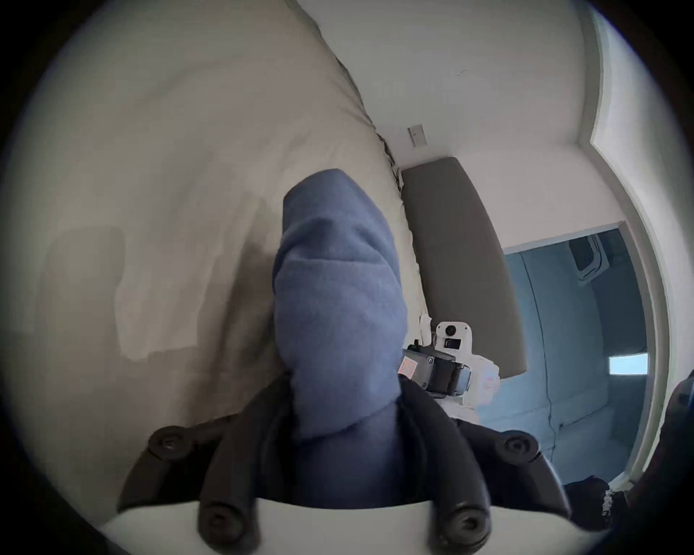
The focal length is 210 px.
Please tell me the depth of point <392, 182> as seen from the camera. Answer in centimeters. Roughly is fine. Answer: 95 centimeters
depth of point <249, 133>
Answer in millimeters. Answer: 120 millimeters
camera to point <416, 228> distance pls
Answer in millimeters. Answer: 1191 millimeters
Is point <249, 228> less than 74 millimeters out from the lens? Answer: no
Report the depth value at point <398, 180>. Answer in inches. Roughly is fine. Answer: 52 inches
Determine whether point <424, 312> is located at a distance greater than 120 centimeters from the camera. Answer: no
